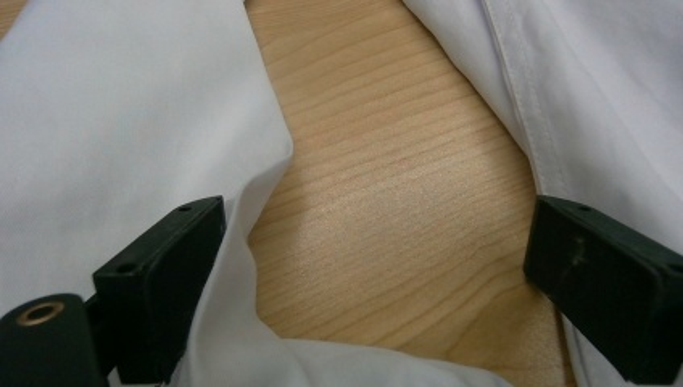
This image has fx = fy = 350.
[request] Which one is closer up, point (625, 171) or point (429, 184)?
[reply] point (625, 171)
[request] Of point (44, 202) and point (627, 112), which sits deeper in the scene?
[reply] point (627, 112)
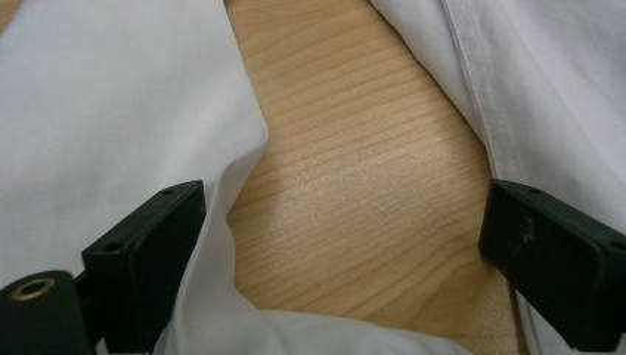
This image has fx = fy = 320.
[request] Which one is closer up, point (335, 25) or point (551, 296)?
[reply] point (551, 296)
